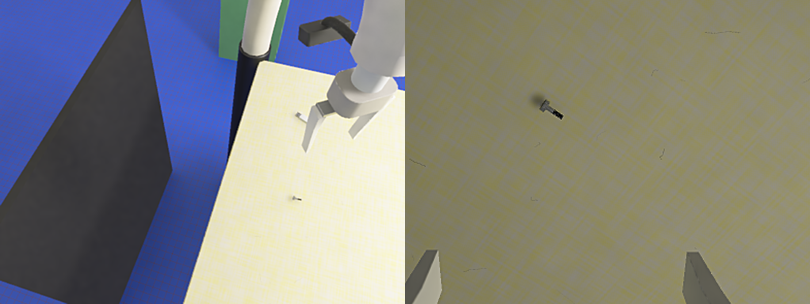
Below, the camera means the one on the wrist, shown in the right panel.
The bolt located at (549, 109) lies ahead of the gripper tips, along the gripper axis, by 0.21 m.
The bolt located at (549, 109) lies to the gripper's left.
